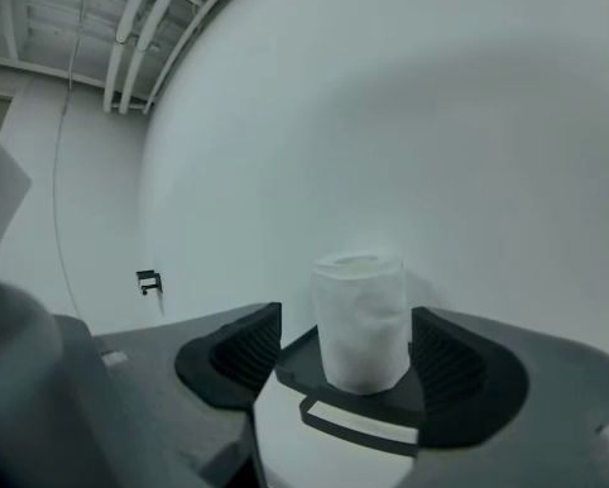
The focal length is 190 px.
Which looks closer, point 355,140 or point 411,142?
point 411,142

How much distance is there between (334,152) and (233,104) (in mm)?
332

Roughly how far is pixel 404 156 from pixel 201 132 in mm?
567

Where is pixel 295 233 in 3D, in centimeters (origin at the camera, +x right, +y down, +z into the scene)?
(-1.3, -1.5, 26.5)

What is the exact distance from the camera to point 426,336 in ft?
0.247

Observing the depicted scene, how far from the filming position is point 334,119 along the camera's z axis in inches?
8.32

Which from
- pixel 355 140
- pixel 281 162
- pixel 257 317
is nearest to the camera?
pixel 257 317

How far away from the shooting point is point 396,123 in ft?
0.536

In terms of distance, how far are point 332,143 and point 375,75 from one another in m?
0.105

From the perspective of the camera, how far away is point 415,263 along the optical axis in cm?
16.9

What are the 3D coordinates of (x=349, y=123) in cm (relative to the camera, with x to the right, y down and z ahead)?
(5.1, -14.6, 19.8)

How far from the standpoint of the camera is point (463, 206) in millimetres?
135

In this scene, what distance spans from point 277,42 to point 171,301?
3.113 feet

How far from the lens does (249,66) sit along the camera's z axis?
1.097 feet

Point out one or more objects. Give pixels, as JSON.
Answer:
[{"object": "roll", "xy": [361, 319]}]

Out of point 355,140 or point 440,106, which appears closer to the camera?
point 440,106

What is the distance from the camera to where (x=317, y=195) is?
0.236 meters

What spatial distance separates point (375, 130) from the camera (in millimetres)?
179
